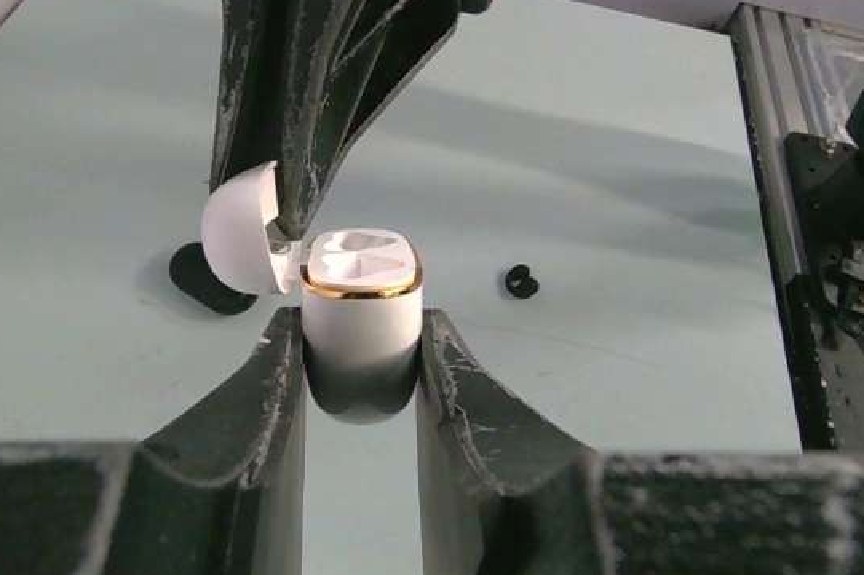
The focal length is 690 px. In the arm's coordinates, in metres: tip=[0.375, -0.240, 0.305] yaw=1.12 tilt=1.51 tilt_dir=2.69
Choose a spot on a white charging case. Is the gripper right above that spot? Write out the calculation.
White charging case: at (363, 305)
Where the gripper would land: (371, 325)
Gap right in the image ≈ -0.003 m
Gap up in the image ≈ -0.012 m, after correcting for the viewing angle (in raw pixels, the point is above the landing spot)
Image right, in the arm's axes = (cos(yaw), sin(yaw)) = (cos(1.12), sin(1.12)) = (0.436, 0.900)
Image up, in the arm's axes = (-sin(yaw), cos(yaw)) = (-0.900, 0.436)
Move = gap right × image right + gap up × image up = -0.003 × (0.436, 0.900) + (-0.012) × (-0.900, 0.436) = (0.009, -0.008) m
Goal = tip + move = (0.375, -0.240) + (0.009, -0.008) = (0.384, -0.248) m
Distance to move = √(0.009² + (-0.008)²) = 0.012 m
Lined up (within 0.02 m)? 0.012 < 0.02, so yes
